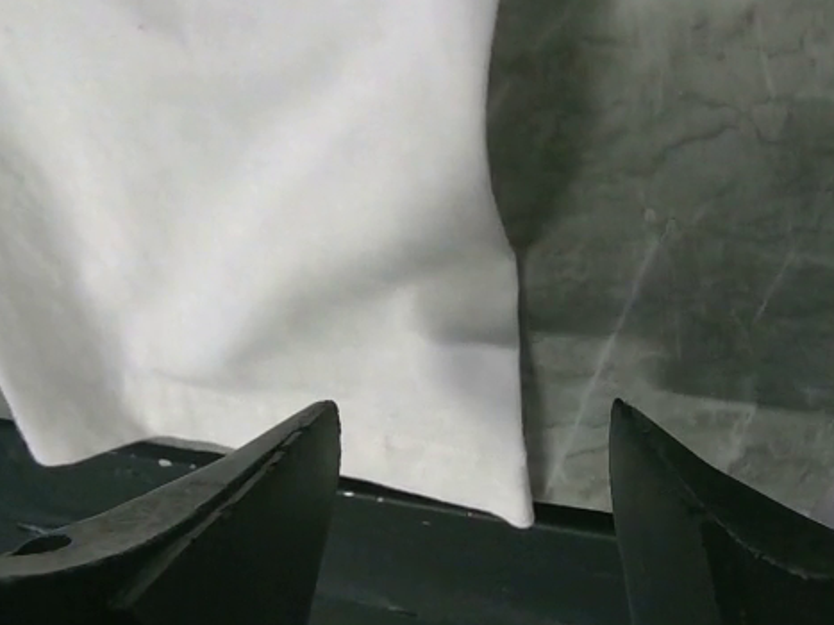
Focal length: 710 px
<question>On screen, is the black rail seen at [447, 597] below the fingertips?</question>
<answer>yes</answer>
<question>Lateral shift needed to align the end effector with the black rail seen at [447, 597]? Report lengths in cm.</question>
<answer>left by 1.2cm</answer>
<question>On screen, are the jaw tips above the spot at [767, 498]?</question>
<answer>yes</answer>
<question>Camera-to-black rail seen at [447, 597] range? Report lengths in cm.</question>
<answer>24.4cm</answer>
